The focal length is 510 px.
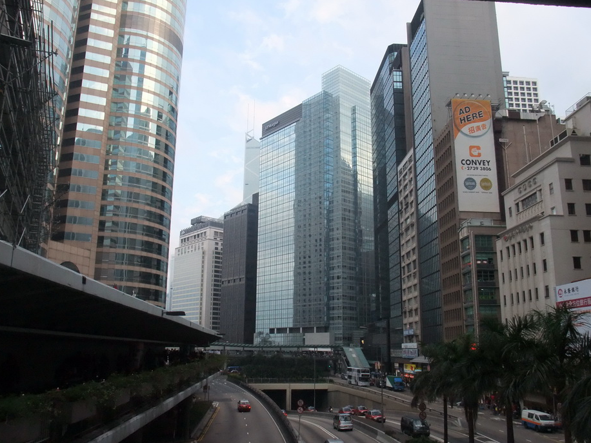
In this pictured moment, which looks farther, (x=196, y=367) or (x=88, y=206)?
(x=88, y=206)

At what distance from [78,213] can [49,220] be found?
1569cm

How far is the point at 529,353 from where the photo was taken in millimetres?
18262

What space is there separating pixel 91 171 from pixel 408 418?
58641mm

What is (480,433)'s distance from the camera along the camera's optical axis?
4453 cm

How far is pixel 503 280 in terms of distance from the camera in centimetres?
6660

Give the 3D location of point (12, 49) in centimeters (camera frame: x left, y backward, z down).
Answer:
(1394, -2539, -848)

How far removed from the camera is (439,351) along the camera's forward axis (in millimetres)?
30113

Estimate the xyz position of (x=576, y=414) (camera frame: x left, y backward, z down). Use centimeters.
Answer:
(-763, -1391, 524)

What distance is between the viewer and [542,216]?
192ft

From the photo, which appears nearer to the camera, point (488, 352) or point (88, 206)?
point (488, 352)

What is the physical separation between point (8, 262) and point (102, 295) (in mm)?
5086

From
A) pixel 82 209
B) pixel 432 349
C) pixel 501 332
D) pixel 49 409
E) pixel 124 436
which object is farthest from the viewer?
pixel 82 209

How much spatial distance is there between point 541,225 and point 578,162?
8003 mm

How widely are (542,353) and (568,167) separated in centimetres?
4587

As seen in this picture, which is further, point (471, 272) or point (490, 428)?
point (471, 272)

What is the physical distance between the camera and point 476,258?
254ft

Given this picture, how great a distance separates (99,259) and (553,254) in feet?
200

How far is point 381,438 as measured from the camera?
43.0 m

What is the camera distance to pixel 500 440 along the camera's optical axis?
4024 cm

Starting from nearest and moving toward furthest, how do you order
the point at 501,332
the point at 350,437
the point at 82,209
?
the point at 501,332, the point at 350,437, the point at 82,209

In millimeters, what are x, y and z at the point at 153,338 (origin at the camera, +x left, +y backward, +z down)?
(10035, -35999, 8283)

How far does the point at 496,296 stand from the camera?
249 feet
